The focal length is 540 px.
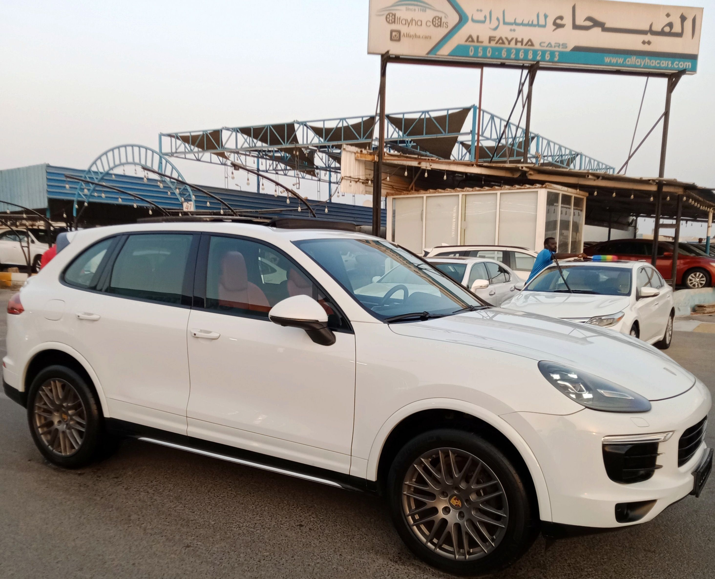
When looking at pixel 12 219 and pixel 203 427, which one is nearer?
pixel 203 427

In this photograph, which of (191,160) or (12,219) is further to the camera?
(191,160)

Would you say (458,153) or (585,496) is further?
(458,153)

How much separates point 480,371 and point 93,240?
9.98 ft

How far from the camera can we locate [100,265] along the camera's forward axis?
387cm

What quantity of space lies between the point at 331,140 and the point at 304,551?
27.8 meters

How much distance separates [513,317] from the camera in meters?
3.34

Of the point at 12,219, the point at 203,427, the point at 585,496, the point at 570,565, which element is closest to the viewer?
the point at 585,496

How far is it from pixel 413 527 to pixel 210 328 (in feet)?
5.22

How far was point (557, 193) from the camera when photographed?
16.2 metres

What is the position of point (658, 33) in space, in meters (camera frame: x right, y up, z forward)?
(9.16, 7.79, 16.39)

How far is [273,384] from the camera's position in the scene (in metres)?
2.98

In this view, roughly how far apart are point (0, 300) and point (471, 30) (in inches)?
611

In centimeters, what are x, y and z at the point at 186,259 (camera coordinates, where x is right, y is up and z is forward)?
(-111, 19, 351)

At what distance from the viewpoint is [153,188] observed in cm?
3472

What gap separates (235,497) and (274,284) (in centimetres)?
140

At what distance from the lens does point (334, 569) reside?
105 inches

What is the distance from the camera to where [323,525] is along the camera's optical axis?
3.10 metres

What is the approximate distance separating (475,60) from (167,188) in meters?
24.8

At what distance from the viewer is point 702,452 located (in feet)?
9.09

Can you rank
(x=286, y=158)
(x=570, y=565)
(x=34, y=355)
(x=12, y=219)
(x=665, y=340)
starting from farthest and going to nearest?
(x=286, y=158) → (x=12, y=219) → (x=665, y=340) → (x=34, y=355) → (x=570, y=565)

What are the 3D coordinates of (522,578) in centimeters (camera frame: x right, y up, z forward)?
(80, -139, 260)

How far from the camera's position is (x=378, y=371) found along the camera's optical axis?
270 centimetres
